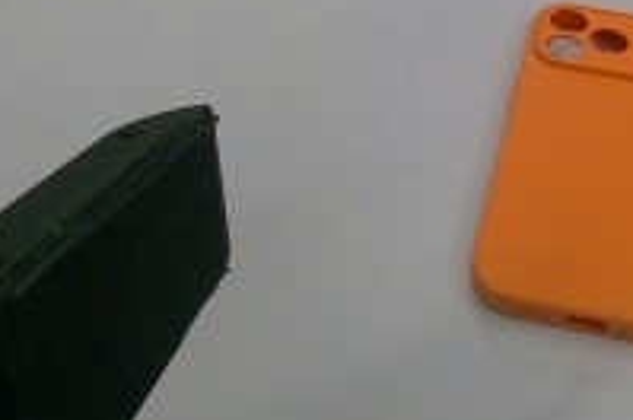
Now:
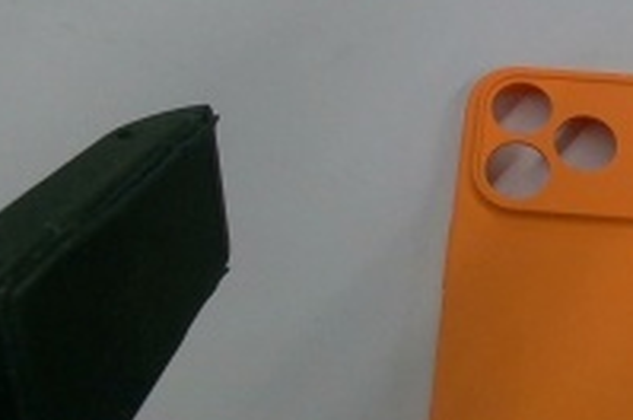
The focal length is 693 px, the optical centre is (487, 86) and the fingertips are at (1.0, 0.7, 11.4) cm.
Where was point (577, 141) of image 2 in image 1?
[603, 41]
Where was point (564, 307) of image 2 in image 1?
[588, 112]
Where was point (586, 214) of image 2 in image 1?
[606, 70]
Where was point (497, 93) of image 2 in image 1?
[554, 14]
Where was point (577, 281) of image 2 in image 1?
[597, 102]
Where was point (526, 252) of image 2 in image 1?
[566, 85]
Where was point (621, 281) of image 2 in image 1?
[626, 106]
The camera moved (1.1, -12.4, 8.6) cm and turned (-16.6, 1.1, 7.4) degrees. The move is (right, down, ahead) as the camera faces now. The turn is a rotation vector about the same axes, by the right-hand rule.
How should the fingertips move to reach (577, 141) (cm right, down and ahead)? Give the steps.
In image 1: (603, 41)
Lens distortion: small
With the camera's turn undone = (603, 41) rotated by (16.6, -1.1, -7.4) degrees = (576, -185)
Parallax in y = -185 - 141 = -326 px
Pixels from centre = -185 - 86 = -271 px
Depth = (focal length * move down - pixels from centre * move ahead) / parallax = (693 * (-12.4) - (-271) * 8.6) / (-326) = (-8593.2 - (-2330.6)) / (-326) = -6262.6 / (-326) = 19.2 cm
Right of the camera = (x - centre x) * depth / focal length = (577 - 487) * 19.2 / 693 = 2.5 cm
Down from the camera = (y - centre y) * depth / focal length = (141 - 86) * 19.2 / 693 = 1.5 cm
Offset = (right, down, depth) - fingertips = (2.5, 1.5, 19.2) - (1.0, 0.7, 11.4) = (1.5, 0.8, 7.8) cm
Between the fingers? no
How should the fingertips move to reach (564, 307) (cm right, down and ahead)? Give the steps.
In image 1: (588, 112)
Lens distortion: small
With the camera's turn undone = (588, 112) rotated by (16.6, -1.1, -7.4) degrees = (567, -105)
Parallax in y = -105 - 307 = -412 px
Pixels from centre = -105 - 86 = -191 px
Depth = (focal length * move down - pixels from centre * move ahead) / parallax = (693 * (-12.4) - (-191) * 8.6) / (-412) = (-8593.2 - (-1642.6)) / (-412) = -6950.6 / (-412) = 16.9 cm
Right of the camera = (x - centre x) * depth / focal length = (564 - 487) * 16.9 / 693 = 1.9 cm
Down from the camera = (y - centre y) * depth / focal length = (307 - 86) * 16.9 / 693 = 5.4 cm
Offset = (right, down, depth) - fingertips = (1.9, 5.4, 16.9) - (1.0, 0.7, 11.4) = (0.9, 4.7, 5.5) cm
Between the fingers? no
